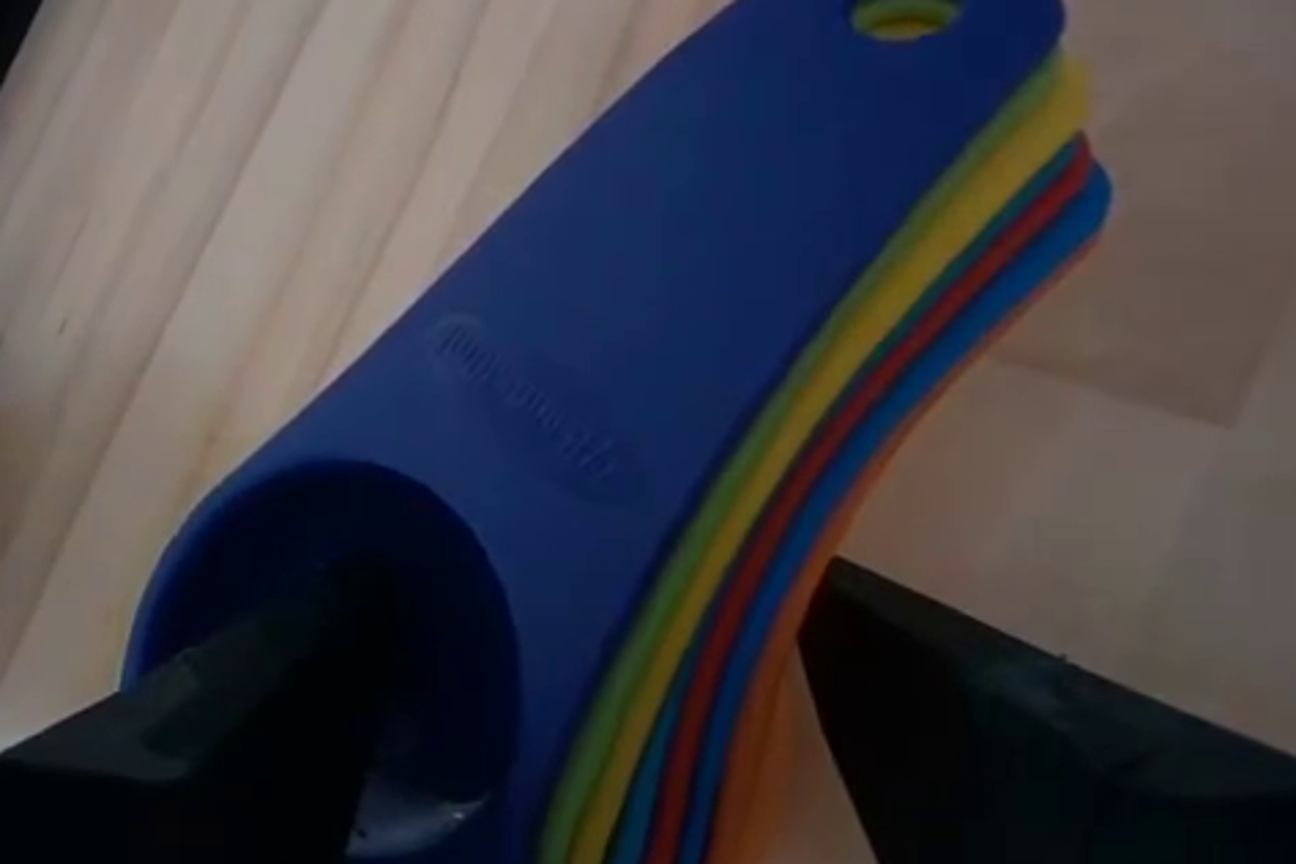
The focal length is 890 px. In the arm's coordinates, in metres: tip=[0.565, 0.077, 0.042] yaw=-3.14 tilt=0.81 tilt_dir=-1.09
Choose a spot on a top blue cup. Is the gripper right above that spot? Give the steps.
Top blue cup: pixel (378, 605)
Going straight down, the gripper lands at: (612, 604)
Error right in the picture ≈ -0.017 m
Error up in the picture ≈ -0.002 m
Picture right, in the arm's axes = (cos(yaw), sin(yaw)) = (cos(-3.14), sin(-3.14)) = (-1.000, -0.002)
Picture up, in the arm's axes = (-sin(yaw), cos(yaw)) = (0.002, -1.000)
Move = error right × picture right + error up × picture up = -0.017 × (-1.000, -0.002) + (-0.002) × (0.002, -1.000) = (0.017, 0.002) m
Goal = tip + move = (0.565, 0.077) + (0.017, 0.002) = (0.582, 0.079) m
Distance to move = √(0.017² + 0.002²) = 0.017 m
Lined up (within 0.02 m)? 0.017 < 0.02, so yes
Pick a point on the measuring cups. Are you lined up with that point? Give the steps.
Measuring cups: pixel (747, 359)
Going straight down, the gripper lands at: (612, 604)
Error right in the picture ≈ 0.025 m
Error up in the picture ≈ 0.015 m
Picture right, in the arm's axes = (cos(yaw), sin(yaw)) = (cos(-3.14), sin(-3.14)) = (-1.000, -0.002)
Picture up, in the arm's axes = (-sin(yaw), cos(yaw)) = (0.002, -1.000)
Move = error right × picture right + error up × picture up = 0.025 × (-1.000, -0.002) + 0.015 × (0.002, -1.000) = (-0.025, -0.015) m
Goal = tip + move = (0.565, 0.077) + (-0.025, -0.015) = (0.540, 0.062) m
Distance to move = √((-0.025)² + (-0.015)²) = 0.029 m
Lined up (within 0.02 m)? 0.029 ≥ 0.02, so no
